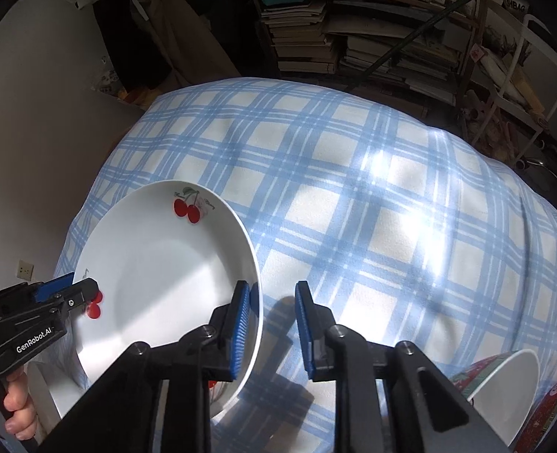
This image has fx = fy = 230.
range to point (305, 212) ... 5.9 inches.
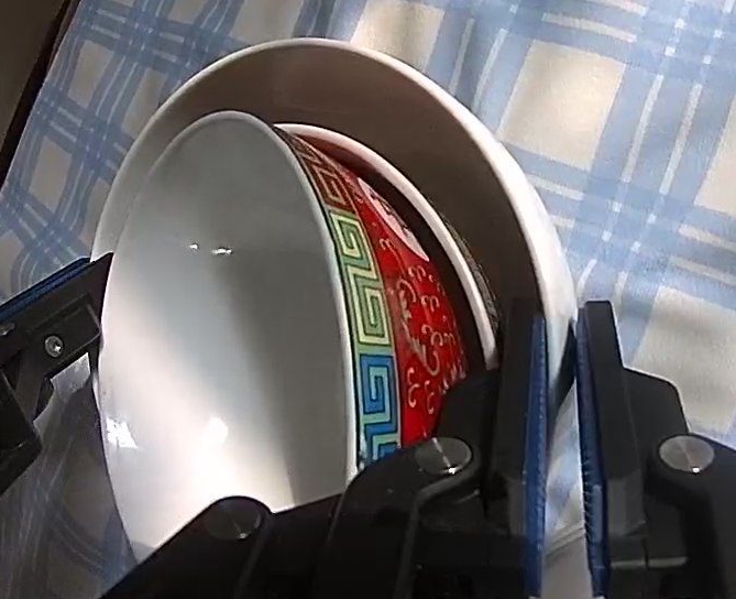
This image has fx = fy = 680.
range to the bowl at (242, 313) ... 6.4 inches.
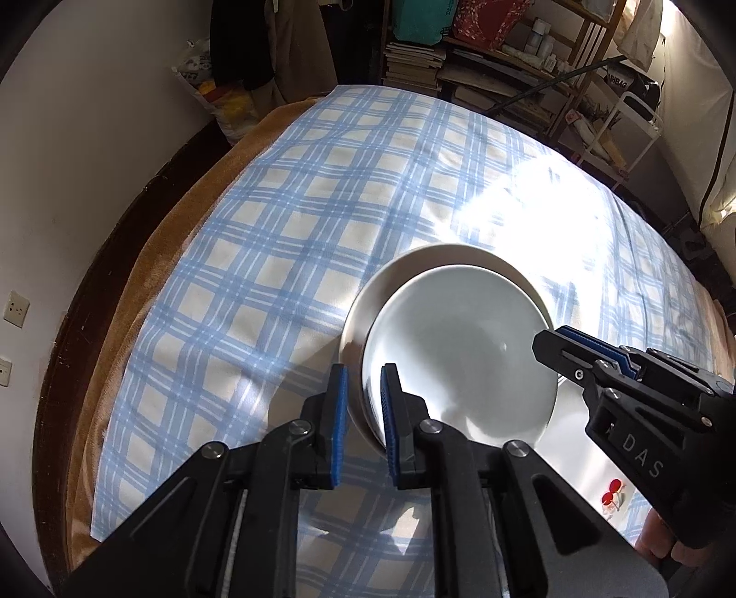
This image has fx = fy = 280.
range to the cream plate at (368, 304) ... 6.0 inches.
